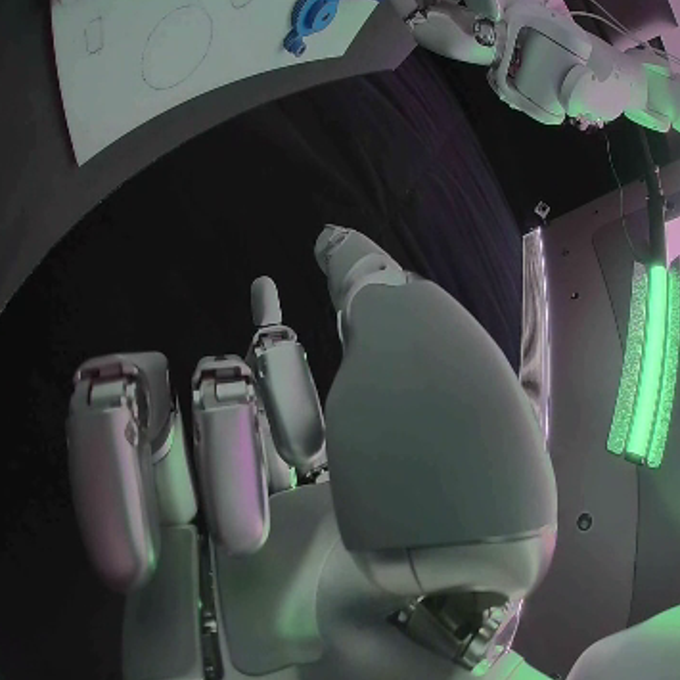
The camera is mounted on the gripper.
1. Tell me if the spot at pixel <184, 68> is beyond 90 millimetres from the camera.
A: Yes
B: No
A: Yes
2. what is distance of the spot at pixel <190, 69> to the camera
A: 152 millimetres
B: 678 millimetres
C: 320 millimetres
A: 152 millimetres
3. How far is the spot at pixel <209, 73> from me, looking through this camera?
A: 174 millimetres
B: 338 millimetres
A: 174 millimetres
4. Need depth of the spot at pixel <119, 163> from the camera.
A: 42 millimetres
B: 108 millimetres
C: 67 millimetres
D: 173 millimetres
D: 173 millimetres
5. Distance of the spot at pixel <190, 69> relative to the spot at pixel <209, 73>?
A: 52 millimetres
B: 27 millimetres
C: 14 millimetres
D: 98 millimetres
B: 27 millimetres
